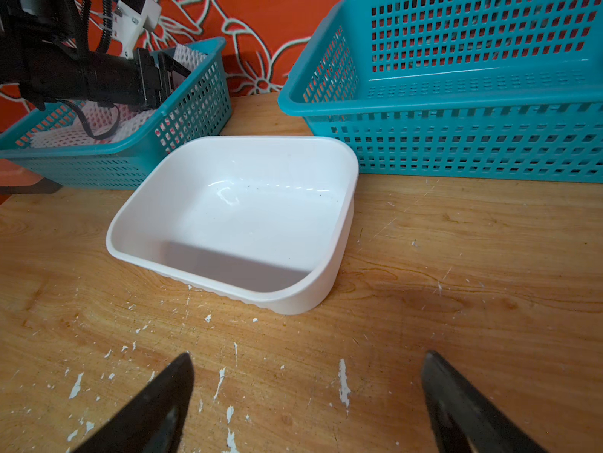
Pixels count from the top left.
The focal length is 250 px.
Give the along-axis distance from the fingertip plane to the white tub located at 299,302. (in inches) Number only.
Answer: 3.3
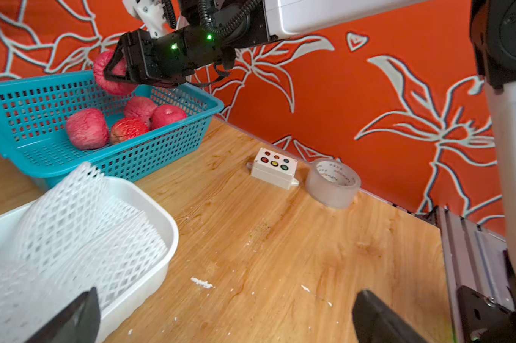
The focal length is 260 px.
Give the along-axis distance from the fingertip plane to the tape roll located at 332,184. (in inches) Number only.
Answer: 13.2
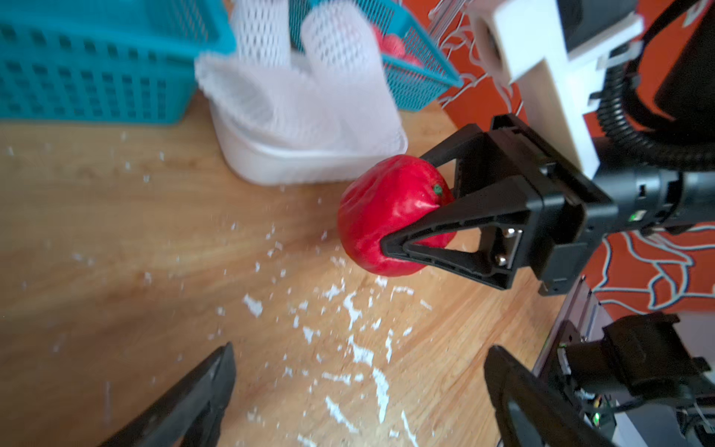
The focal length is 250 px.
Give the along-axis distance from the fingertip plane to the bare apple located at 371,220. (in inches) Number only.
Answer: 3.5
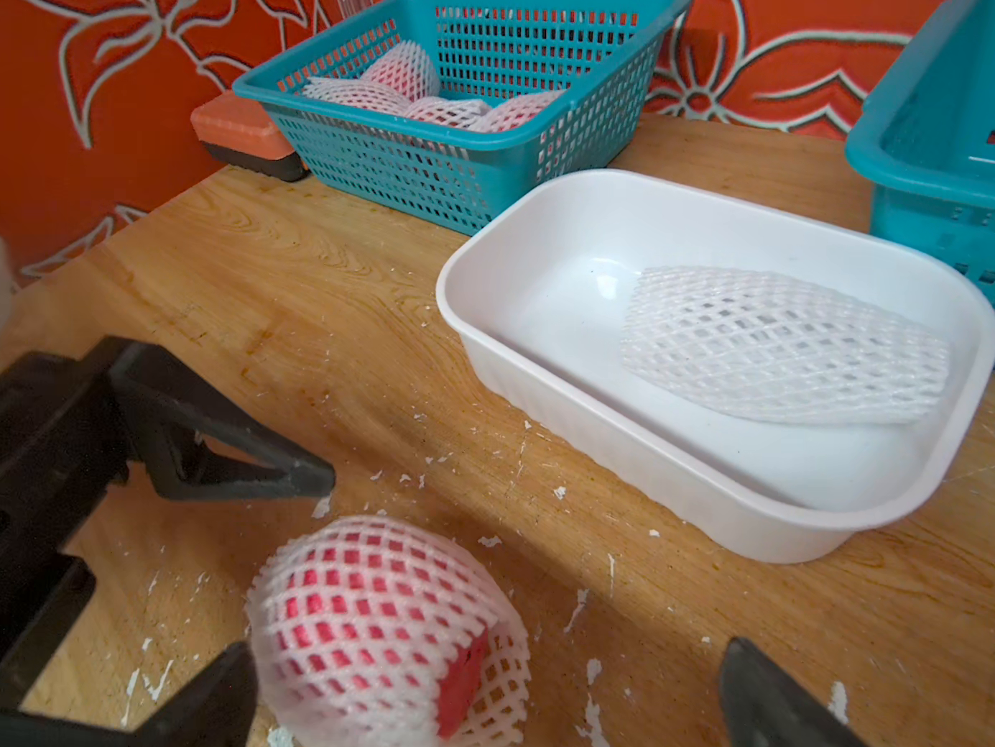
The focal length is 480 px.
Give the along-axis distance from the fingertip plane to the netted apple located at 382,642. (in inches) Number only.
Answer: 0.8
